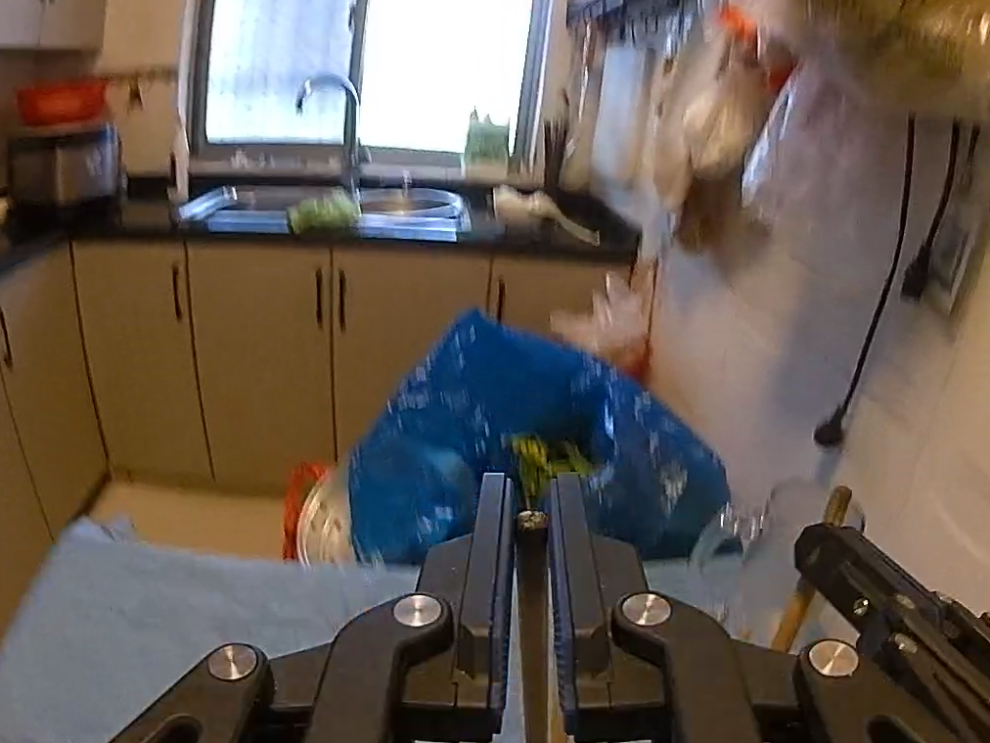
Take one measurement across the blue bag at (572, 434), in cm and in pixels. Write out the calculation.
Physical size ≈ 41.0 cm
Edges: (362, 439), (691, 432)
Size in pixels = √((691 - 362)² + (439 - 432)²) = 329 px
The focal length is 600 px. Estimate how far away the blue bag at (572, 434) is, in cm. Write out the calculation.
Distance = focal length · physical size / size in pixels = 600 · 41.0 / 329 = 74.8 cm
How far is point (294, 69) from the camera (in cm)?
171.4
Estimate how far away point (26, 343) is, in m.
1.00
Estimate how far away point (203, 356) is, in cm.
133.5
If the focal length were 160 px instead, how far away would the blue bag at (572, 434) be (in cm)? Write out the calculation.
Distance = focal length · physical size / size in pixels = 160 · 41.0 / 329 = 19.9 cm
